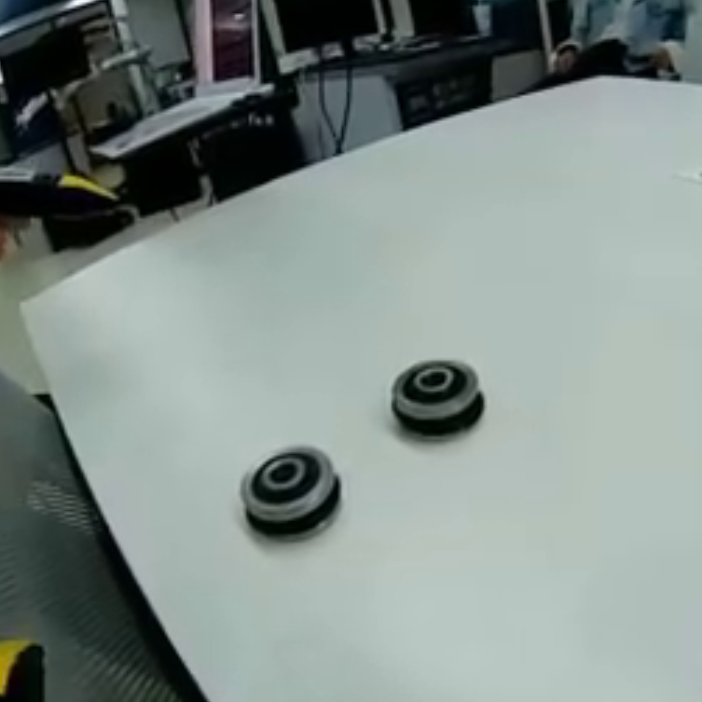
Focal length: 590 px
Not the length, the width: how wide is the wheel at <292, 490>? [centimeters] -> 4.3
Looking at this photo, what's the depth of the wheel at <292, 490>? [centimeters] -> 24.0
